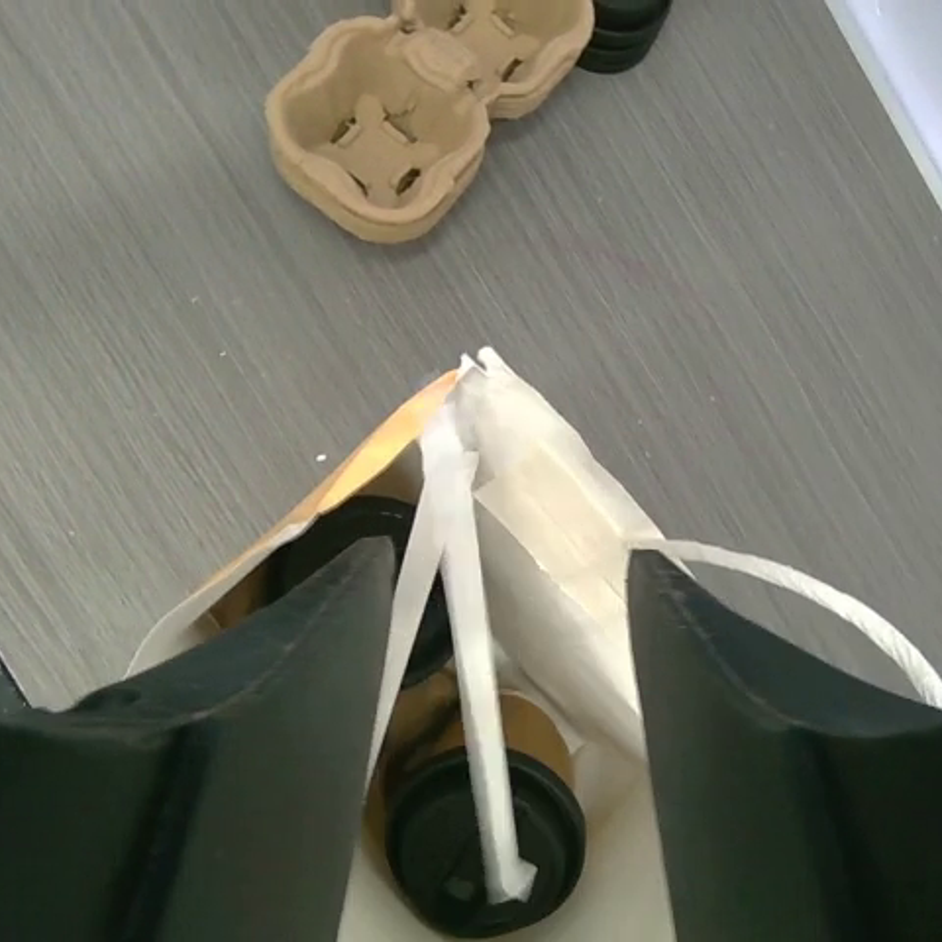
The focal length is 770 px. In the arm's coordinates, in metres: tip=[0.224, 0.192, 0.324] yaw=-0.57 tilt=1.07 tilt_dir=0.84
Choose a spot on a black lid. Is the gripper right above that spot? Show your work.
Black lid: pixel (432, 825)
Spot straight below the gripper: (361, 586)
Gap right in the image ~ 0.023 m
Gap up in the image ~ -0.101 m
Image right, in the arm's axes = (cos(yaw), sin(yaw)) = (cos(-0.57), sin(-0.57)) = (0.842, -0.540)
Image up, in the arm's axes = (-sin(yaw), cos(yaw)) = (0.540, 0.842)
Move = gap right * image right + gap up * image up = 0.023 * (0.842, -0.540) + (-0.101) * (0.540, 0.842) = (-0.035, -0.097) m
New position = tip + move = (0.224, 0.192) + (-0.035, -0.097) = (0.189, 0.095) m
Distance to move = sqrt((-0.035)**2 + (-0.097)**2) = 0.103 m
Lined up (within 0.02 m)? 0.103 >= 0.02, so no
